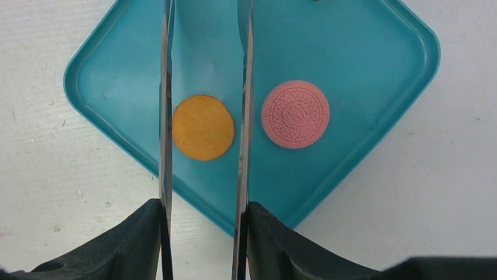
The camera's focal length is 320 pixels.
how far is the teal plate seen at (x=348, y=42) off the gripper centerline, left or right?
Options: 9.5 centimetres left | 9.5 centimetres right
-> 9.5 centimetres right
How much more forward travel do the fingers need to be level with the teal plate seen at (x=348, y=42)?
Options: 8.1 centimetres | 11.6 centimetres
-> 11.6 centimetres
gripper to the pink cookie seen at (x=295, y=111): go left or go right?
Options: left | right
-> right
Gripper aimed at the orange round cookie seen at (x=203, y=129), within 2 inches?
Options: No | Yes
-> Yes
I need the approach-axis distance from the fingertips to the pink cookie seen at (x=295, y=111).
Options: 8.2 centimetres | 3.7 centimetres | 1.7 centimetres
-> 8.2 centimetres
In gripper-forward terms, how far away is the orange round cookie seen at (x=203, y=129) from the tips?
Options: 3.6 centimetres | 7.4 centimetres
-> 7.4 centimetres
